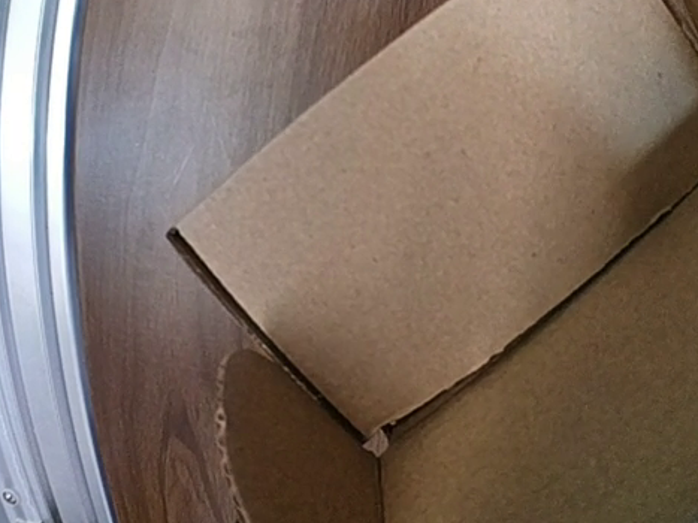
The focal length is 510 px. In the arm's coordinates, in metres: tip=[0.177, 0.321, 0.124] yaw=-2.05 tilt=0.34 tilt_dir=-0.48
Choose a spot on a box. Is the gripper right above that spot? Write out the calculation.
Box: pixel (544, 277)
Going straight down, the gripper lands at: (408, 396)
Gap right in the image ≈ 0.034 m
Gap up in the image ≈ 0.030 m
Image right, in the arm's axes = (cos(yaw), sin(yaw)) = (cos(-2.05), sin(-2.05)) = (-0.461, -0.887)
Image up, in the arm's axes = (-sin(yaw), cos(yaw)) = (0.887, -0.461)
Move = gap right × image right + gap up × image up = 0.034 × (-0.461, -0.887) + 0.030 × (0.887, -0.461) = (0.011, -0.044) m
New position = tip + move = (0.177, 0.321) + (0.011, -0.044) = (0.188, 0.277) m
Distance to move = √(0.011² + (-0.044)²) = 0.045 m
Lined up (within 0.02 m)? 0.045 ≥ 0.02, so no
